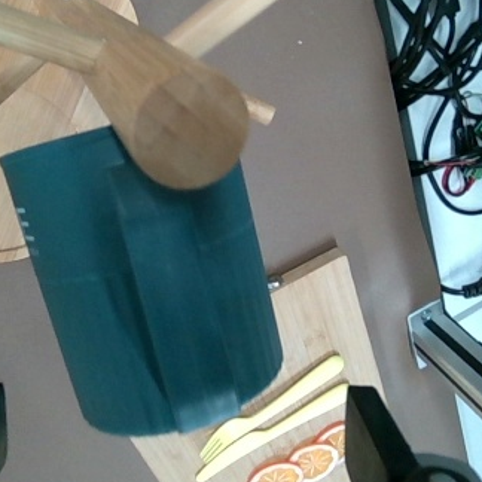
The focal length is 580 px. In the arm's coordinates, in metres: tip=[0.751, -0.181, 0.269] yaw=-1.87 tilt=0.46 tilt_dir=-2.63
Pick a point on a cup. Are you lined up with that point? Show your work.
Cup: at (155, 283)
Going straight down, the gripper lands at: (62, 149)
Error right in the image ≈ -0.007 m, after correcting for the viewing angle (in raw pixels, the point is right of the landing spot)
Error up in the image ≈ 0.052 m, after correcting for the viewing angle (in raw pixels, the point is below the landing spot)
Image right, in the arm's axes = (cos(yaw), sin(yaw)) = (cos(-1.87), sin(-1.87)) = (-0.295, -0.956)
Image up, in the arm's axes = (-sin(yaw), cos(yaw)) = (0.956, -0.295)
Move = error right · image right + error up · image up = -0.007 · (-0.295, -0.956) + 0.052 · (0.956, -0.295) = (0.052, -0.009) m
Goal = tip + move = (0.751, -0.181) + (0.052, -0.009) = (0.803, -0.190) m
Distance to move = √(0.052² + (-0.009)²) = 0.053 m
Lined up (within 0.02 m)? 0.053 ≥ 0.02, so no
